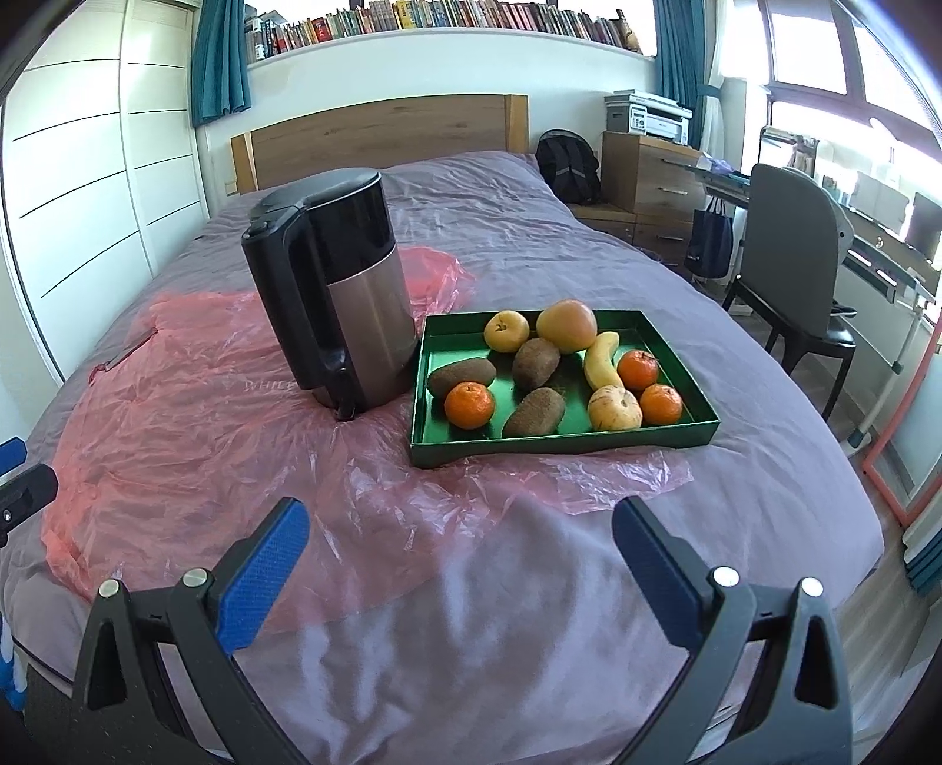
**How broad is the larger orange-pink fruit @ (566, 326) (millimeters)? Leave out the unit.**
66

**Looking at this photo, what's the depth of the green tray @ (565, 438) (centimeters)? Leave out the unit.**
28.8

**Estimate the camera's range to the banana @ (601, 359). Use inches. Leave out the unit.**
14.2

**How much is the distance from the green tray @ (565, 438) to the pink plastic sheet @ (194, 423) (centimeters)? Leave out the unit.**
42.1

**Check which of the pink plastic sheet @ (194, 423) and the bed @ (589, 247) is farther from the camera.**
bed

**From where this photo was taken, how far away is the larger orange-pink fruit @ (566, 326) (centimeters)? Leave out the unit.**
38.8

